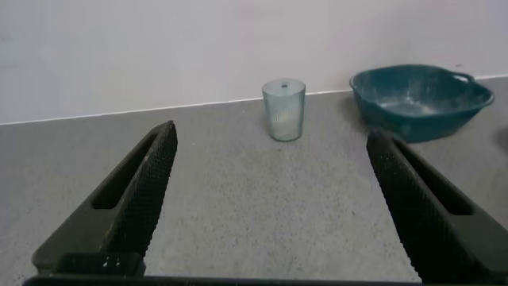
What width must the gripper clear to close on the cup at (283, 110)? Approx. 0.074m
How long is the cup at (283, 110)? Approx. 0.131m
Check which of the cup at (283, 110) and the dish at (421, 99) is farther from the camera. The dish
